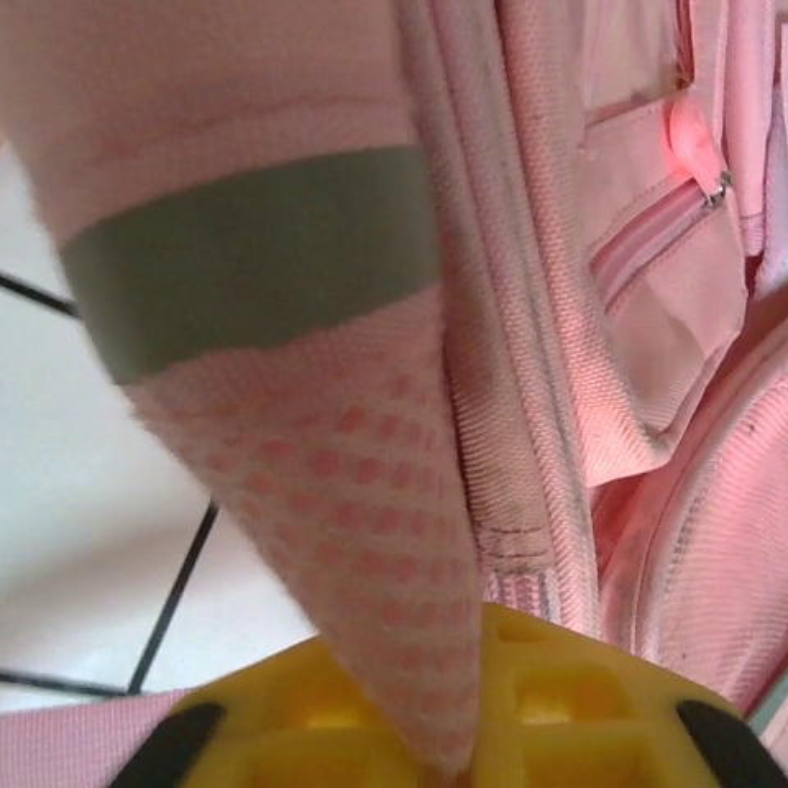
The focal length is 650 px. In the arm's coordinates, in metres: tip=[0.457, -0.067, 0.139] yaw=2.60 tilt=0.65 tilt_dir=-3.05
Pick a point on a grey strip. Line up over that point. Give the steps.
Grey strip: at (255, 271)
Spot straight below the gripper: (223, 474)
Offset right in the image ≈ -0.032 m (as if seen from straight overhead; perspective puts the point's pixel right of the landing spot)
Offset up in the image ≈ 0.048 m
Image right, in the arm's axes = (cos(yaw), sin(yaw)) = (cos(2.60), sin(2.60)) = (-0.857, 0.516)
Image up, in the arm's axes = (-sin(yaw), cos(yaw)) = (-0.516, -0.857)
Move = offset right · image right + offset up · image up = -0.032 · (-0.857, 0.516) + 0.048 · (-0.516, -0.857) = (0.003, -0.058) m
New position = tip + move = (0.457, -0.067) + (0.003, -0.058) = (0.460, -0.125) m
Length of the move = √(0.003² + (-0.058)²) = 0.058 m
Lined up already (within 0.02 m)? 0.058 ≥ 0.02, so no
